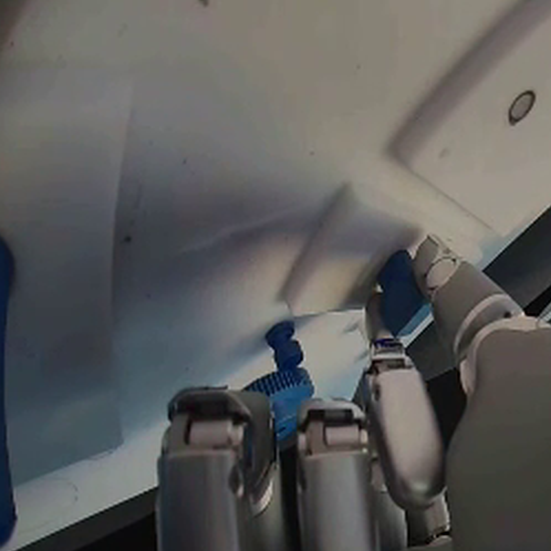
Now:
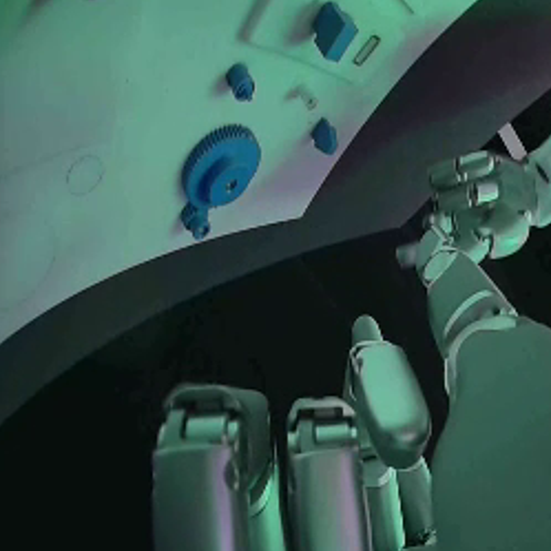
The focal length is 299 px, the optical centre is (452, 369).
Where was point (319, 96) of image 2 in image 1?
hidden
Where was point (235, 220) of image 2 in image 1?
hidden
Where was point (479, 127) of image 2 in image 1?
[540, 286]
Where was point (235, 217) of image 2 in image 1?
hidden
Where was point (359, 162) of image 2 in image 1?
[419, 349]
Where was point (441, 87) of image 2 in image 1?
[510, 274]
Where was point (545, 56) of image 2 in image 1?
out of view
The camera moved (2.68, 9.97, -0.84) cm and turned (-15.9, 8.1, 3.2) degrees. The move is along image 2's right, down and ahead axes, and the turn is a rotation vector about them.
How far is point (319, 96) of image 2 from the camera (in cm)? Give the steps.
Match in image 1: hidden, so can't triangulate
Estimated depth: about 18.8 cm
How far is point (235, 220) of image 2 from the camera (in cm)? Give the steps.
Match in image 1: hidden, so can't triangulate
Estimated depth: about 23.1 cm
